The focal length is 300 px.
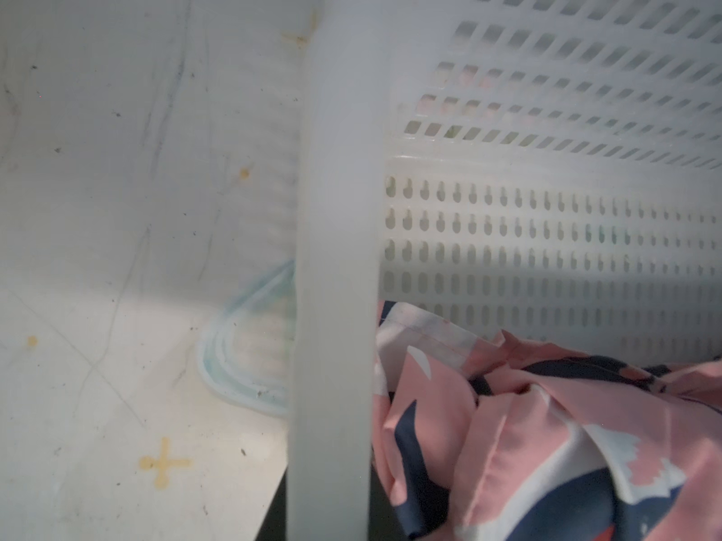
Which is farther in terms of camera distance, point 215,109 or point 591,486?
point 215,109

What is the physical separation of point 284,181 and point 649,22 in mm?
148

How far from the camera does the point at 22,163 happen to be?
12.5 centimetres

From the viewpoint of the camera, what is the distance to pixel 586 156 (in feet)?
0.62

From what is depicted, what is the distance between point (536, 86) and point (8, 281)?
24.4 centimetres

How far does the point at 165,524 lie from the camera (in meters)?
0.14

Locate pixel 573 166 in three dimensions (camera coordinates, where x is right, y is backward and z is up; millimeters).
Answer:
(120, -187, 55)

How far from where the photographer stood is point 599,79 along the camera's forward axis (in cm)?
13.4

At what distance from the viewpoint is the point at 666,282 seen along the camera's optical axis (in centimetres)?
20.6

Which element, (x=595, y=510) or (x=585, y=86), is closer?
(x=595, y=510)

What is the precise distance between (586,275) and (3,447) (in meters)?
0.31

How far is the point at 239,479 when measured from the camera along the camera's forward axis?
0.479 ft

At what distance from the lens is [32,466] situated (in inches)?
4.83

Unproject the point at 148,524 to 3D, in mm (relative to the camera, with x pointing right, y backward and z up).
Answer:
(-103, -134, -116)

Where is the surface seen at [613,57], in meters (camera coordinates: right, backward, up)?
(0.094, -0.127, 0.075)

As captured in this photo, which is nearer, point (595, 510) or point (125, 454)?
point (595, 510)

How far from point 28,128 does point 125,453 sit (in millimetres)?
149

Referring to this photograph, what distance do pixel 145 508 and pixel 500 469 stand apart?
161mm

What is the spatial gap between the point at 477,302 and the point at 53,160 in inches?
8.67

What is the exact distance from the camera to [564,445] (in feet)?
0.32

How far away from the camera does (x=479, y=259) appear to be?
0.572 feet
